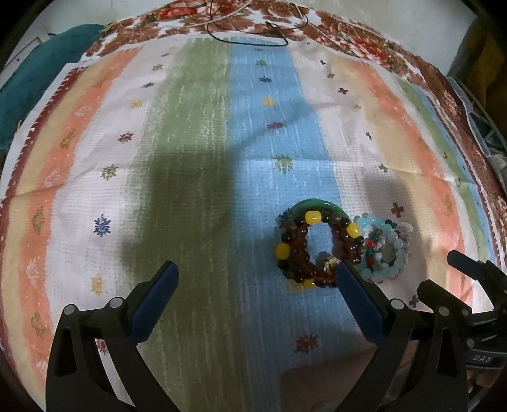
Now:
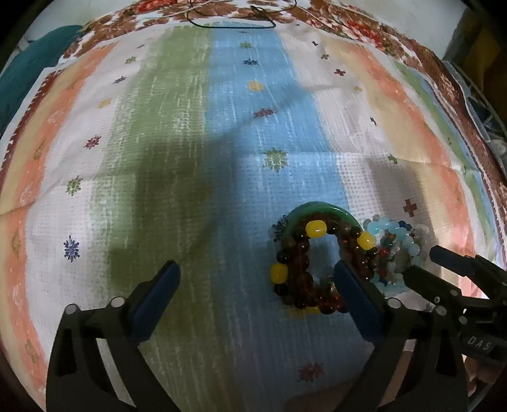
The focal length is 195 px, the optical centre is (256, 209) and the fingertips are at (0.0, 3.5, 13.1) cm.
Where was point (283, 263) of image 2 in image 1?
[286, 243]
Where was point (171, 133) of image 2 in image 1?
[199, 137]
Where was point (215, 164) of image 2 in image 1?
[235, 164]
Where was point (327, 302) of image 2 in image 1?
[321, 277]
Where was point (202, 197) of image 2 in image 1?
[224, 189]
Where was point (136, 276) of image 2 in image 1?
[164, 249]
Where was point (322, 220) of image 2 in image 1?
[318, 211]
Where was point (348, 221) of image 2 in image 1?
[339, 213]
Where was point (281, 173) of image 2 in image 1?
[288, 174]
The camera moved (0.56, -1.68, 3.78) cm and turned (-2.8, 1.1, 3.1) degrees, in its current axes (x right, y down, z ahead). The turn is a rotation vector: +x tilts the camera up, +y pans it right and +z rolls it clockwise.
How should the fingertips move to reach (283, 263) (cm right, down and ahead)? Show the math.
Same point in image 1: (286, 243)
Lens distortion: small
Corrected for the turn = (286, 243) rotated by (2.8, -1.1, -3.1) degrees = (284, 232)
Shift in y = 232 - 263 = -31 px
Pixels from centre = 232 - 209 = 23 px
Depth = (focal length * move down - pixels from centre * move ahead) / shift = (195 * (-1.68) - 23 * 3.78) / (-31) = (-327.6 - 86.94) / (-31) = -414.54 / (-31) = 13.4 cm
Right of the camera: about 1.9 cm
Down from the camera: about 3.9 cm
Offset = (right, down, depth) - fingertips = (1.9, 3.9, 13.4) - (0.0, 3.5, 13.1) = (1.9, 0.4, 0.3) cm
If I closed now, would that point be between the fingertips? yes
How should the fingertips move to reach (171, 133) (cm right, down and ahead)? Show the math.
Same point in image 1: (199, 137)
Lens distortion: too large to triangulate
Estimated depth: about 15.7 cm
Right of the camera: about -7.8 cm
Down from the camera: about -6.9 cm
Offset = (right, down, depth) - fingertips = (-7.8, -6.9, 15.7) - (0.0, 3.5, 13.1) = (-7.8, -10.4, 2.6) cm
If I closed now, would that point be between the fingertips? no
